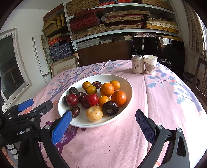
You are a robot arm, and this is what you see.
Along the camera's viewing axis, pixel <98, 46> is 1078 mm out.
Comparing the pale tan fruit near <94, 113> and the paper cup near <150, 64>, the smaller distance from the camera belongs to the pale tan fruit.
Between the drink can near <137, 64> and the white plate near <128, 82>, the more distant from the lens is the drink can.
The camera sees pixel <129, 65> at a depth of 471 mm.
